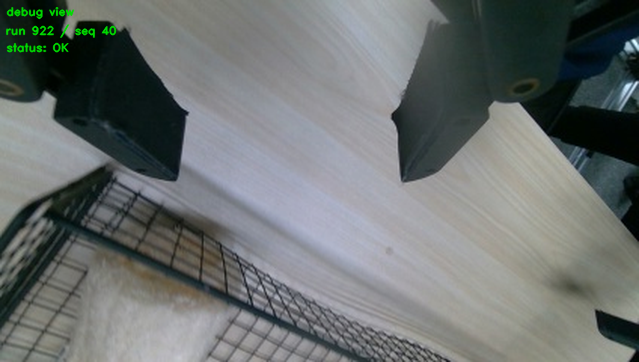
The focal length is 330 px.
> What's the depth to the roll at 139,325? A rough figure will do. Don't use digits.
Thirteen centimetres
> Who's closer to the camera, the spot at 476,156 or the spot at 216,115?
The spot at 216,115
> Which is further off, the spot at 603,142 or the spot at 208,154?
The spot at 603,142
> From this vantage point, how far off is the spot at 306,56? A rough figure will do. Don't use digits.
Nineteen centimetres
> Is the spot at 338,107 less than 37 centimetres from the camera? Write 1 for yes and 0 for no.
1
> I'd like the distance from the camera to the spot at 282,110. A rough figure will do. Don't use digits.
Twenty centimetres
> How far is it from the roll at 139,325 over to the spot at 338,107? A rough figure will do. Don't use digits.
Fifteen centimetres
